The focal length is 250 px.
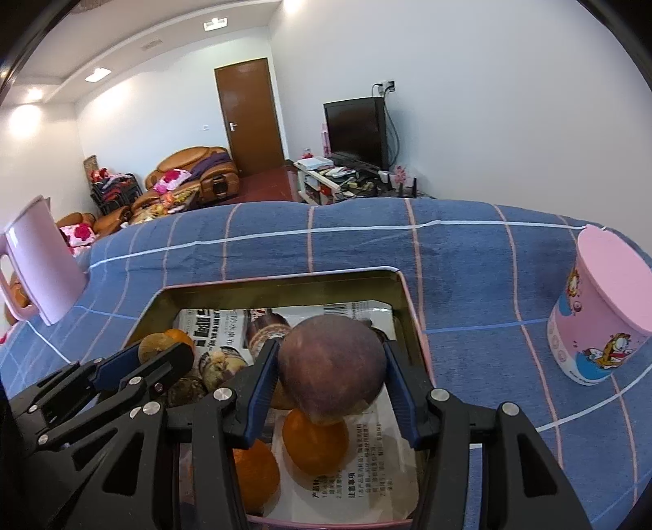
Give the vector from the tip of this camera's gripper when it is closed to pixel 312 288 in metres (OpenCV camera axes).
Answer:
(-0.013, -0.031, 0.058)

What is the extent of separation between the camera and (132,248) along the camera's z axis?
0.893 ft

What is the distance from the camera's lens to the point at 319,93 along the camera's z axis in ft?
6.505

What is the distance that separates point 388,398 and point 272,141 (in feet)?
14.744

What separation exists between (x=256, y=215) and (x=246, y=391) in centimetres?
19.8

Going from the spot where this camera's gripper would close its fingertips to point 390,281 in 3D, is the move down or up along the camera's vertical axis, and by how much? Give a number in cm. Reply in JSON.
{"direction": "up", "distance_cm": 3.6}

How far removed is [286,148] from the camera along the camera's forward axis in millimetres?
3914

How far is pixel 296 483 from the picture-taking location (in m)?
0.103

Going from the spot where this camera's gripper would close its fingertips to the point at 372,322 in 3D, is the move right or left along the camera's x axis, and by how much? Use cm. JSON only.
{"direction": "right", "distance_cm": 3.2}

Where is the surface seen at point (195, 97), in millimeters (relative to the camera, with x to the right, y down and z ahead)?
(-2142, -2944, 2772)

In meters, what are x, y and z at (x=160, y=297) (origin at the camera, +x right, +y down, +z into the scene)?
(-0.146, 0.014, 0.182)

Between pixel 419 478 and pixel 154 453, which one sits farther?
pixel 419 478

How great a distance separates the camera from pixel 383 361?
90mm

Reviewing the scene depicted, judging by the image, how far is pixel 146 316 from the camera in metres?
0.163

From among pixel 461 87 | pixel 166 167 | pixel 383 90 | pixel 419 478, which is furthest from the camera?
pixel 166 167

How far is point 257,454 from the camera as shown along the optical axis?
9.2cm

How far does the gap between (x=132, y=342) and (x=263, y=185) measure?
350.5cm

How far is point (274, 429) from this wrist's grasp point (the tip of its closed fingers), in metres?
0.064

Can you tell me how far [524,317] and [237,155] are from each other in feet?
14.482

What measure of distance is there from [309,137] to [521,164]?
8.481 feet

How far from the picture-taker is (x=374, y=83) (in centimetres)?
123.8

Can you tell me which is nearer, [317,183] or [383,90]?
[383,90]

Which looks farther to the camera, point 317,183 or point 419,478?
point 317,183

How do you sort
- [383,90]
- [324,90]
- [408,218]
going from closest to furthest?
[408,218]
[383,90]
[324,90]

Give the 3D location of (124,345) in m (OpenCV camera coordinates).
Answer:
(-0.151, 0.047, 0.135)

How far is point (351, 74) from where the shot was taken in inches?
54.80

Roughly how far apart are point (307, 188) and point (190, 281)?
211.8 cm
